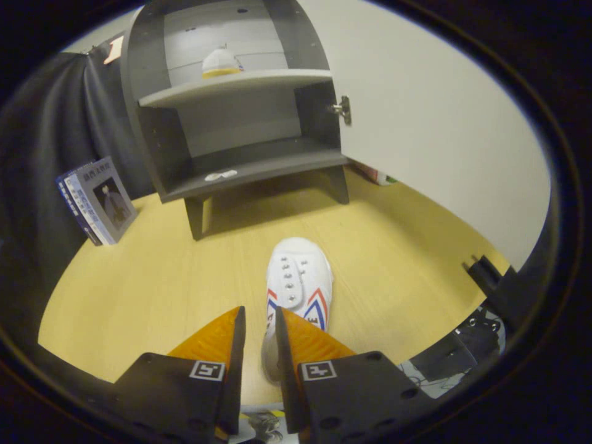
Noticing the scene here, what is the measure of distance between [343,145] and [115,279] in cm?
20.3

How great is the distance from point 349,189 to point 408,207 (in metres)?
0.057

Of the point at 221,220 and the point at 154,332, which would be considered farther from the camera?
the point at 221,220

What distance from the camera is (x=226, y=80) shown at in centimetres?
7.6

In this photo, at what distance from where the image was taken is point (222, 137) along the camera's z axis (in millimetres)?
182

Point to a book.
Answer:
(97, 201)

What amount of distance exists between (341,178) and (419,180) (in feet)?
0.249

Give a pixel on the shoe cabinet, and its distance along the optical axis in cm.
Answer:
[236,105], 16.4 cm

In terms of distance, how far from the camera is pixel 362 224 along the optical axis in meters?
0.138

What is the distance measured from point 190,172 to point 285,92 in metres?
0.140

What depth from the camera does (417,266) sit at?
10.1 centimetres

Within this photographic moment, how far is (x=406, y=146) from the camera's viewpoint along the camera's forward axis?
3.15 inches

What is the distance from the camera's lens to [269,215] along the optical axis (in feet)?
0.507

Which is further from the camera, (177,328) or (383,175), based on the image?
(383,175)

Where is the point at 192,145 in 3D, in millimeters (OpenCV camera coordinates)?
(-103, -92, 175)

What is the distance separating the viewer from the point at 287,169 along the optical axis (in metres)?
0.123

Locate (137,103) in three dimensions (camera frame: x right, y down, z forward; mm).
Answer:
(-78, -75, 62)

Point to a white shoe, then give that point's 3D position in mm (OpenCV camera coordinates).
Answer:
[298,290], at (2, 33, 81)

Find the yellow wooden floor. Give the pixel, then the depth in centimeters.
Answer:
(143, 296), 9.1 centimeters

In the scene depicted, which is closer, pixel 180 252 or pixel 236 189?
pixel 180 252

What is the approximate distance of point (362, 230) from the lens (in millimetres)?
132
